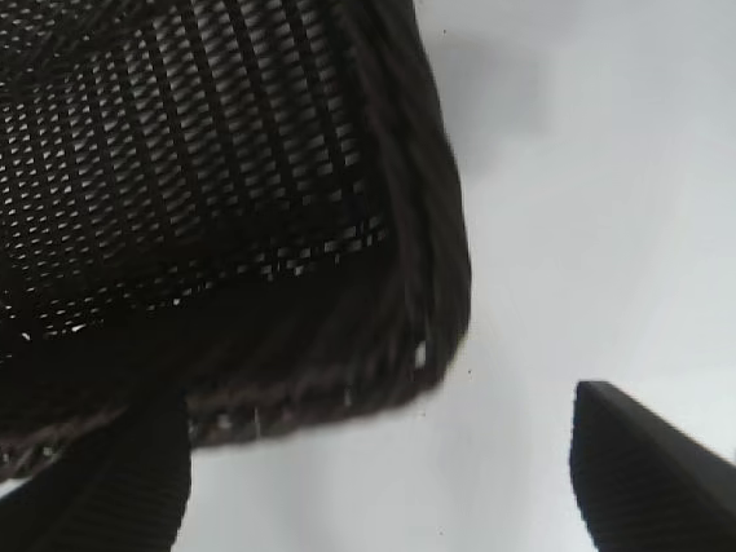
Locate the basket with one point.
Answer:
(338, 226)

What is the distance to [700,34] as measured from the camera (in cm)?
30.8

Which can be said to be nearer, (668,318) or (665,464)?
(665,464)

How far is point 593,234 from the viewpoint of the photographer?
31.7 cm

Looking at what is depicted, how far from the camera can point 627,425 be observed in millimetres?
101

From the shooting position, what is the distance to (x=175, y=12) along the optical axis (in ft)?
1.12

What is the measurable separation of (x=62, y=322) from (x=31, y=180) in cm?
8.1

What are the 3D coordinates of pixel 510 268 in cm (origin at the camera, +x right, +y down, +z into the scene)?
(7.0, -0.4, 32.7)

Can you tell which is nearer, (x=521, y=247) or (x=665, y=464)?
(x=665, y=464)

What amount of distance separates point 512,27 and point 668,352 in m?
0.17

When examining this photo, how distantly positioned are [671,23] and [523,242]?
0.12 metres

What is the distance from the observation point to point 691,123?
1.010ft

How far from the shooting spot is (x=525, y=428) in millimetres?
323

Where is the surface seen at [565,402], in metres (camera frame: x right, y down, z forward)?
(0.094, 0.060, 0.318)

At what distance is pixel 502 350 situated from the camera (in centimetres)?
32.6

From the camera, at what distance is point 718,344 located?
11.90 inches

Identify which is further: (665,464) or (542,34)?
(542,34)

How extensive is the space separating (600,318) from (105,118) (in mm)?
273
